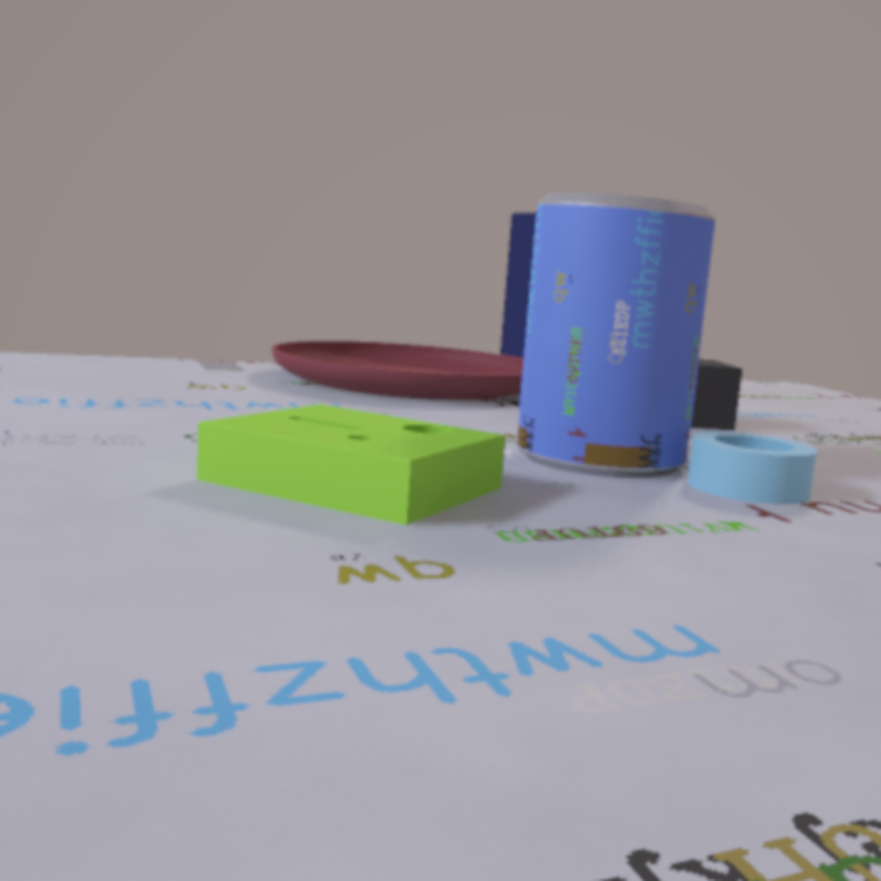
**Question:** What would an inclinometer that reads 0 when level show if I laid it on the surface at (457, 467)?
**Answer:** 90 degrees

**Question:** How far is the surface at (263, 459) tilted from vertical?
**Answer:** 0 degrees

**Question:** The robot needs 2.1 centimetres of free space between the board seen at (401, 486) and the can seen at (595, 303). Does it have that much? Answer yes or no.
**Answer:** yes

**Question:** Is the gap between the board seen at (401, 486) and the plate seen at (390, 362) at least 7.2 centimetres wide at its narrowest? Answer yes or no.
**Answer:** yes

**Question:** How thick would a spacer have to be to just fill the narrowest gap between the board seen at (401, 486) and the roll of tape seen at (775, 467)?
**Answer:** 8.1 centimetres

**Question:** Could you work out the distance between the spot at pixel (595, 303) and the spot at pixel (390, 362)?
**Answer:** 33.8 centimetres

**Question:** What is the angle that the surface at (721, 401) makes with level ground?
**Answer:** 90 degrees

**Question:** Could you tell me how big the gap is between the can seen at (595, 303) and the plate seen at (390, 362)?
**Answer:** 10.5 centimetres

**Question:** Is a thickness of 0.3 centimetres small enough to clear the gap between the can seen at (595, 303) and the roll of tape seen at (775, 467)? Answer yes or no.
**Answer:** yes

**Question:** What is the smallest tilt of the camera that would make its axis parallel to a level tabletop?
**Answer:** 11 degrees

